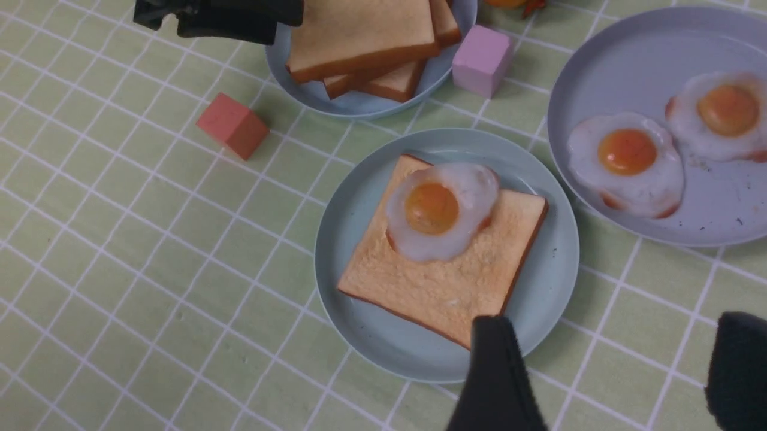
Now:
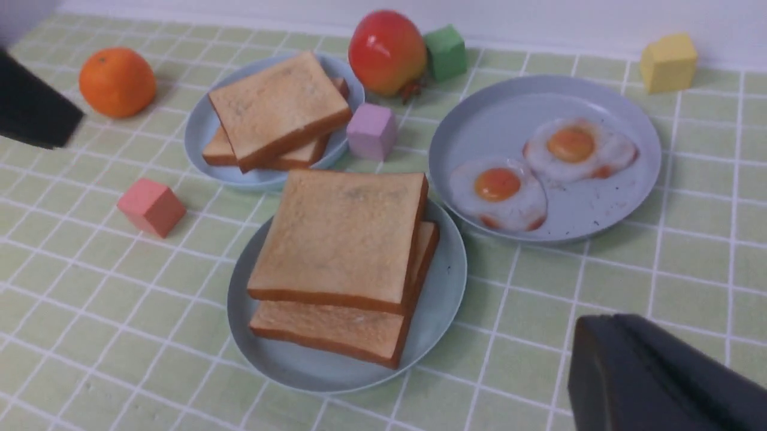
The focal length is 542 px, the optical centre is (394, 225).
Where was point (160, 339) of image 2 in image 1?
[248, 277]
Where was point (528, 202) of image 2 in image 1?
[662, 183]
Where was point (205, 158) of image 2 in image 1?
[289, 71]
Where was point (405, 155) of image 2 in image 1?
[517, 94]
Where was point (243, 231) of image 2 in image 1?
[329, 165]
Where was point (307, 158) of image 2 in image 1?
[402, 87]
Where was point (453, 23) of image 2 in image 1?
out of view
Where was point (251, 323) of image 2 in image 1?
[339, 285]
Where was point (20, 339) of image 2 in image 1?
[110, 253]
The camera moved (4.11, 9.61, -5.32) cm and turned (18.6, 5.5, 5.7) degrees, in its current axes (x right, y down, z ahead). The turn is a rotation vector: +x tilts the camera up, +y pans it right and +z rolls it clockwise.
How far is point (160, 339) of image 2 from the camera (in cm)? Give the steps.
In image 1: (248, 277)
Lens distortion: small
Corrected for the turn = (248, 277) rotated by (-18.6, -5.5, -5.7) degrees = (189, 492)
Parallax in y = 492 - 339 = 153 px
Pixels from centre = 492 - 225 = 267 px
Depth = (focal length * move down - pixels from centre * move ahead) / parallax = (542 * 9.61 - 267 * (-5.32)) / 153 = (5208.62 - (-1420.44)) / 153 = 6629.06 / 153 = 43.3 cm
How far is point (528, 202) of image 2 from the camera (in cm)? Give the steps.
In image 1: (662, 183)
Lens distortion: small
Corrected for the turn = (662, 183) rotated by (-18.6, -5.5, -5.7) degrees = (608, 336)
Parallax in y = 336 - 202 = 134 px
Pixels from centre = 336 - 225 = 111 px
Depth = (focal length * move down - pixels from centre * move ahead) / parallax = (542 * 9.61 - 111 * (-5.32)) / 134 = (5208.62 - (-590.52)) / 134 = 5799.14 / 134 = 43.3 cm
